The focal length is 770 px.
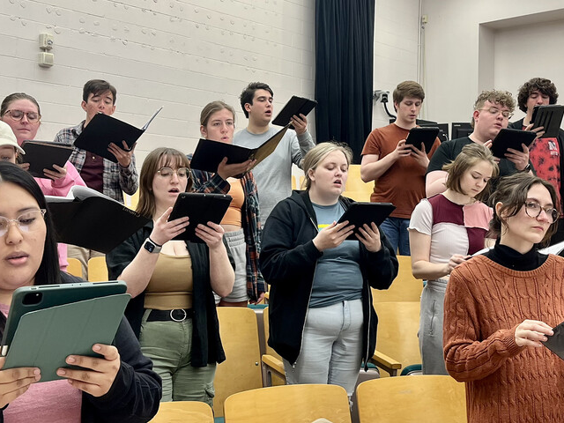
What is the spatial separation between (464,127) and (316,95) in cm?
282

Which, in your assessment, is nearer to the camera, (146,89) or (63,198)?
(63,198)

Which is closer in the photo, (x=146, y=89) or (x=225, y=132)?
(x=225, y=132)

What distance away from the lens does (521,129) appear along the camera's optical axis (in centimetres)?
374

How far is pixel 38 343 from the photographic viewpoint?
1050 millimetres

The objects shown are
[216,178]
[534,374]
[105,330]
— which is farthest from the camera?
[216,178]

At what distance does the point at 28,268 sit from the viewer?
127 cm

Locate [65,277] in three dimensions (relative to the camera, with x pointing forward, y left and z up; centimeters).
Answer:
(144, 40, -12)

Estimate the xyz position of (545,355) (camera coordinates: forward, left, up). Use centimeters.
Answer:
(197, -69, -38)

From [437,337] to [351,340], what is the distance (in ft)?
1.26

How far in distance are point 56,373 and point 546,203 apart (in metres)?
1.36

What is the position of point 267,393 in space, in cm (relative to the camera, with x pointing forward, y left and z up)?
(238, 5, -57)

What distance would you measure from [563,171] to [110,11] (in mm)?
4297

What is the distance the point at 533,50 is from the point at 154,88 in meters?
5.55

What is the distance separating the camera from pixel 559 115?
3.83 metres

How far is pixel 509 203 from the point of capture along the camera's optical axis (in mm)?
1999

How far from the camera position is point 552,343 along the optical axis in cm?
172

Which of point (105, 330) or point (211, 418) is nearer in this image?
point (105, 330)

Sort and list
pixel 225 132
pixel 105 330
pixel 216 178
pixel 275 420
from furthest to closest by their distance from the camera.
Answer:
pixel 225 132 → pixel 216 178 → pixel 275 420 → pixel 105 330

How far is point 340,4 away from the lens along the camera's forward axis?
8614mm

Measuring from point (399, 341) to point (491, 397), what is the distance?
4.74 feet

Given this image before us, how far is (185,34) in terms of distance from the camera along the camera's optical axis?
288 inches

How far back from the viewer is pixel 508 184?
81.3 inches
